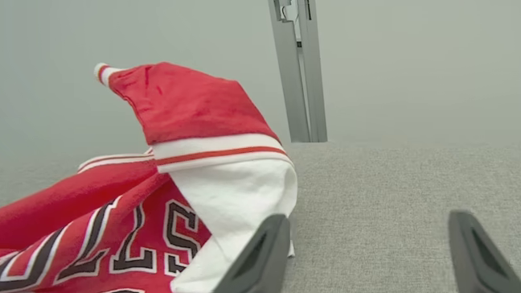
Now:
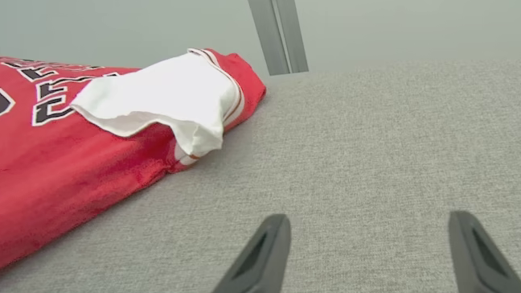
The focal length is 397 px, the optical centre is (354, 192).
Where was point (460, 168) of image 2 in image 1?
hidden
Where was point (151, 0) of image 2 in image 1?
[190, 59]
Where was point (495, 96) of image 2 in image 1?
[499, 188]
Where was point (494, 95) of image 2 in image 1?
[498, 187]
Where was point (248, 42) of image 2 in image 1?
[273, 104]
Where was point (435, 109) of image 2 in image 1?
[444, 195]
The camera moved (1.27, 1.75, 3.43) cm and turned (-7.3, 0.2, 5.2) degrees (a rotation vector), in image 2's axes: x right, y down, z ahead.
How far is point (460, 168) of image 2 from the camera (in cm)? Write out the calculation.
Same point in image 1: hidden, so can't triangulate
Depth ≈ 25.0 cm
